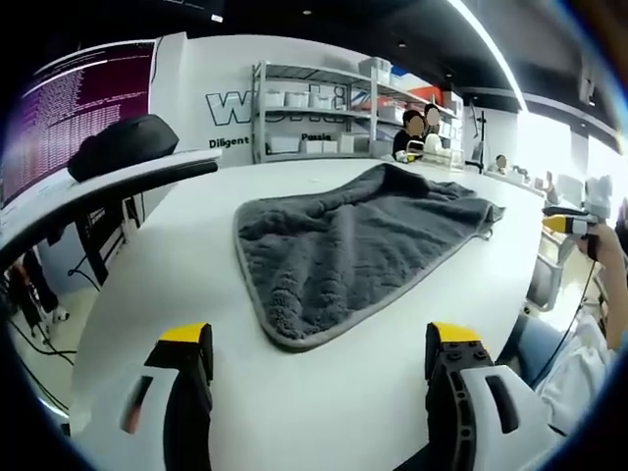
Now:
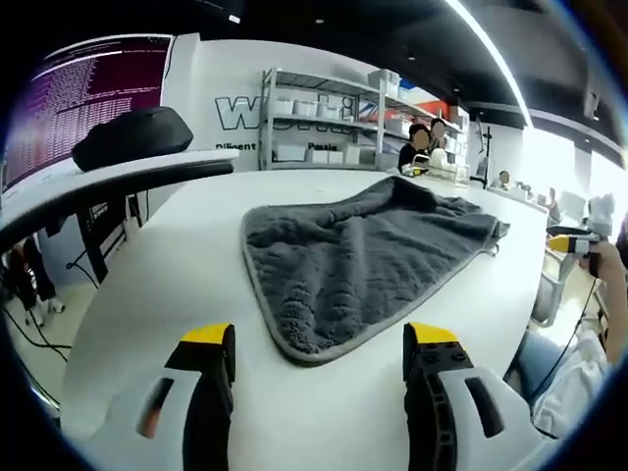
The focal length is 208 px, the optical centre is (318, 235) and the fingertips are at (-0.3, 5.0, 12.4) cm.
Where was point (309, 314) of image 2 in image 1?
[296, 302]
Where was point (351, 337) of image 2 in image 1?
[337, 322]
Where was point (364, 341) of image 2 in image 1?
[350, 327]
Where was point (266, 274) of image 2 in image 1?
[256, 265]
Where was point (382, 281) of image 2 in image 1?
[369, 267]
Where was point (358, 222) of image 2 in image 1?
[348, 210]
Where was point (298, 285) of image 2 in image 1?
[285, 274]
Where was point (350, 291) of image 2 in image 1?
[337, 279]
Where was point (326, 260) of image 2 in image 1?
[313, 249]
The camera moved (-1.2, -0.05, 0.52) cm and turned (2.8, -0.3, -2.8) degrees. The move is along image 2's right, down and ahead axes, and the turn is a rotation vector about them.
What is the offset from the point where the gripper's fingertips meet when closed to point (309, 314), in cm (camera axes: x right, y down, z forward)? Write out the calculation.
Same point in image 1: (296, 302)
Lens distortion: small
Without the rotation = (296, 302) rotated by (-2.8, 0.3, 2.8) degrees = (293, 312)
Disparity in x = 293 - 309 = -16 px
Pixels from centre = 293 - 318 = -25 px
Depth = (focal length · move right - pixels from centre · move ahead) / disparity = (208 · (-1.2) - (-25) · 0.52) / (-16) = (-249.6 - (-13)) / (-16) = -236.6 / (-16) = 14.8 cm
Right of the camera ≈ -0.6 cm
Down from the camera ≈ 6.0 cm
Offset = (right, down, depth) - fingertips = (-0.6, 6.0, 14.8) - (-0.3, 5.0, 12.4) = (-0.3, 1.0, 2.4) cm
Between the fingers? no
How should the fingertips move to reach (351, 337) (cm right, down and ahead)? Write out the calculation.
Same point in image 1: (337, 322)
Lens distortion: too large to triangulate
Estimated depth ≈ 13.0 cm
Right of the camera ≈ 2.3 cm
Down from the camera ≈ 7.0 cm
Offset = (right, down, depth) - fingertips = (2.3, 7.0, 13.0) - (-0.3, 5.0, 12.4) = (2.6, 2.0, 0.6) cm
Between the fingers? no
